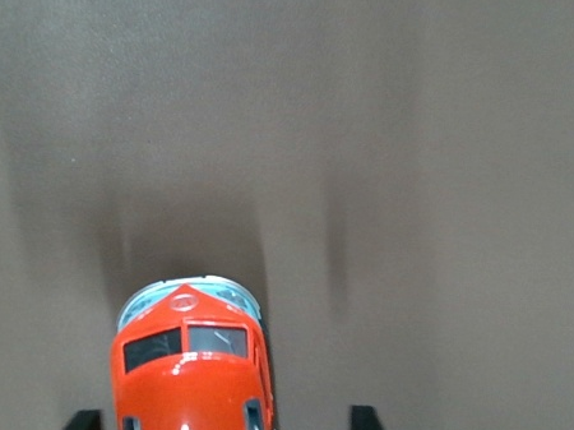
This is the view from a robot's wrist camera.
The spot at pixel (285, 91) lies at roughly seventeen centimetres from the camera.
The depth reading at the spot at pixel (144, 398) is thirteen centimetres.
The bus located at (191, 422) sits thirteen centimetres from the camera.
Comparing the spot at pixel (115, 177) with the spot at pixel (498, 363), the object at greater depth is the spot at pixel (498, 363).
